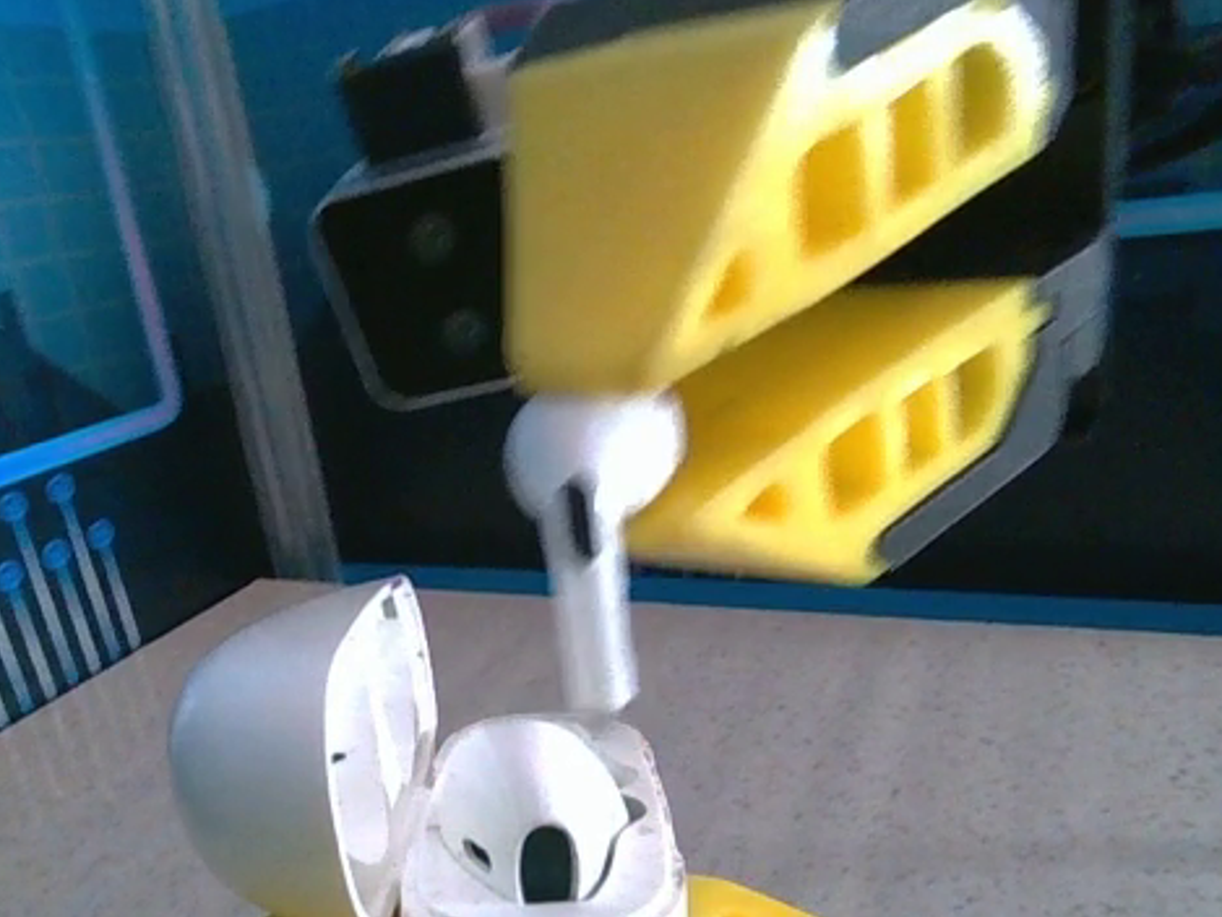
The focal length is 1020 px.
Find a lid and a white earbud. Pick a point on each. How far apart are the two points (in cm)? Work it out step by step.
Lid: pixel (308, 722), depth ≈ 6.6 cm
White earbud: pixel (584, 462), depth ≈ 9.0 cm
Difference in the image plane ≈ 2.7 cm
Depth difference = 9.0 - 6.6 = 2.4 cm
Total distance = √(difference in the image plane² + depth difference²) = √(2.7² + 2.4²) = 3.6 cm
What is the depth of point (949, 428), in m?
0.121
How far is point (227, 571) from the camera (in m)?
0.792
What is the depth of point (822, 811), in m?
0.433
